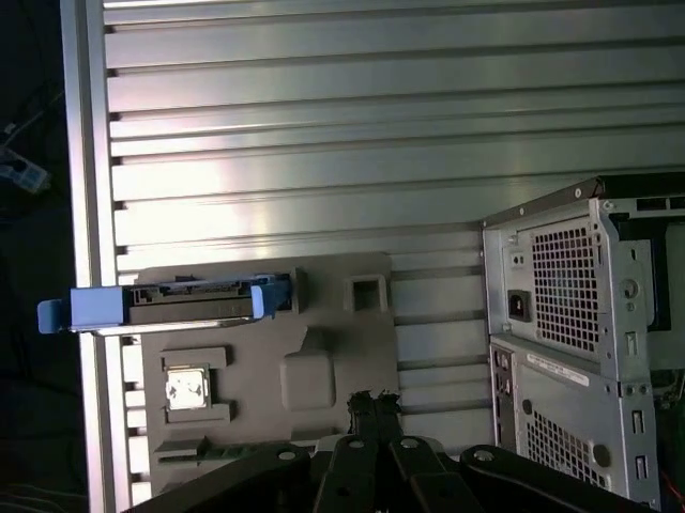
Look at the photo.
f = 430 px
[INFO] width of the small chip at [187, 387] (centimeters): 3.4
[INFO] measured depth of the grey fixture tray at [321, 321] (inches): 14.3
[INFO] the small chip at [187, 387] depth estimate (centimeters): 34.5
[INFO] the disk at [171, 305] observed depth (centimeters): 21.5
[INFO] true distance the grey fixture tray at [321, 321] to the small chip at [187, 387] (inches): 4.8
